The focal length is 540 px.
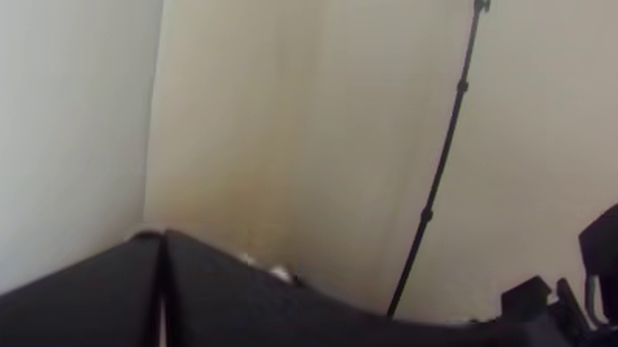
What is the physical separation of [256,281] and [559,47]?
1700 mm

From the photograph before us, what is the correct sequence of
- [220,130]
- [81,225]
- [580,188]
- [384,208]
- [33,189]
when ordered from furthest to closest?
[384,208] → [580,188] → [220,130] → [81,225] → [33,189]

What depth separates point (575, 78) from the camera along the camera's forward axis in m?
1.52

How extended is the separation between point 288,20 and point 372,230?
841 mm

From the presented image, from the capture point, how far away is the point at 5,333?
1.71 inches

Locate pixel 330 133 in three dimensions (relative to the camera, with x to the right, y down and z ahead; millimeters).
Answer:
(77, -136, 1876)

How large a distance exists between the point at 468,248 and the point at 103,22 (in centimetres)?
147.8

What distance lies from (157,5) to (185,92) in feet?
0.72

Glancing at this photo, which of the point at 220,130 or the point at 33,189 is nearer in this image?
the point at 33,189

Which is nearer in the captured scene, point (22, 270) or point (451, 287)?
point (22, 270)

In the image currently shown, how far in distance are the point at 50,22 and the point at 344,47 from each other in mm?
1219

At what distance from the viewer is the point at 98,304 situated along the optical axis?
0.06 meters

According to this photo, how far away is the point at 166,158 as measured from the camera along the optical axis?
1.09 m

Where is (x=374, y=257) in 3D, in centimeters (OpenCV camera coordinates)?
(24.9, 31.2, 196.9)

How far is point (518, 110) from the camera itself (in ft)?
5.34

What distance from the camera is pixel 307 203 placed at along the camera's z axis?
6.528 feet

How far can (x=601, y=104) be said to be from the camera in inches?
59.19

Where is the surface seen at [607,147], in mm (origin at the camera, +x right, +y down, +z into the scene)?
(979, -46, 1532)

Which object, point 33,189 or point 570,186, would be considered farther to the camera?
point 570,186

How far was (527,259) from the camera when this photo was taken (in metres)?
1.76

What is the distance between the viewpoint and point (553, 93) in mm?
1568

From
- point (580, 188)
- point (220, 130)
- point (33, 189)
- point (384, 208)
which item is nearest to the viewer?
point (33, 189)

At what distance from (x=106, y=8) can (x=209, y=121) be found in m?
0.47
